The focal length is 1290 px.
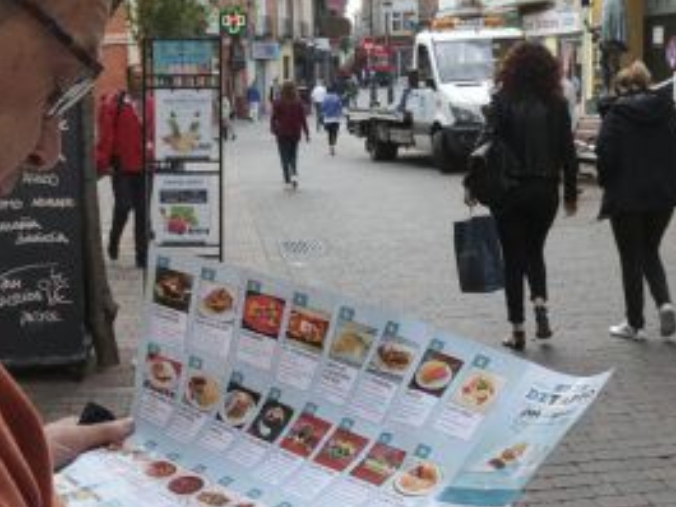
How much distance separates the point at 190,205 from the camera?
35.8 feet

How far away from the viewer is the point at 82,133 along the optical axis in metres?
8.04

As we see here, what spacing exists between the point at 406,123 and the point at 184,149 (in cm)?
1476

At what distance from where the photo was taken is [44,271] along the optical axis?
7836 millimetres

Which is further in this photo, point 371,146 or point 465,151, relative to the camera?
point 371,146

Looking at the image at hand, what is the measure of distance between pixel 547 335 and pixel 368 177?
49.3 ft

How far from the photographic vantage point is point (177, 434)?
1758 millimetres

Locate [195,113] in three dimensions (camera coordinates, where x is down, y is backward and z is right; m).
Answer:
(-1.18, -10.84, -1.21)

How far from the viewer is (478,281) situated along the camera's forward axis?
8235 mm

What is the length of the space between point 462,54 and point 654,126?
1578 cm

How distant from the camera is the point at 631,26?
30700 mm

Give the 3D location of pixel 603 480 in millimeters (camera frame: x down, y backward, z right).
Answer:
(1022, -5882, 1183)

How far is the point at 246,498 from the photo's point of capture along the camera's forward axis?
5.40ft

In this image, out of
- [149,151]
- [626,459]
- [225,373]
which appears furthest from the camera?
[149,151]

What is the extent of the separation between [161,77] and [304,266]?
2.76 metres

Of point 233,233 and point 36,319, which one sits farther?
point 233,233

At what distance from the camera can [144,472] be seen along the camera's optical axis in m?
1.73

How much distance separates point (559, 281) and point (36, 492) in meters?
10.6

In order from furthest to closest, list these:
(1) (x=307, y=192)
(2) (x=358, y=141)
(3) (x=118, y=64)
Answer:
(3) (x=118, y=64) > (2) (x=358, y=141) > (1) (x=307, y=192)

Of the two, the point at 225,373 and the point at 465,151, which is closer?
the point at 225,373

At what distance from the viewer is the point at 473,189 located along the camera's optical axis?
8.58 m

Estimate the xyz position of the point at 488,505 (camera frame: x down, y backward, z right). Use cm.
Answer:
(28, -144, 17)

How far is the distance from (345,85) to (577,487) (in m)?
43.4
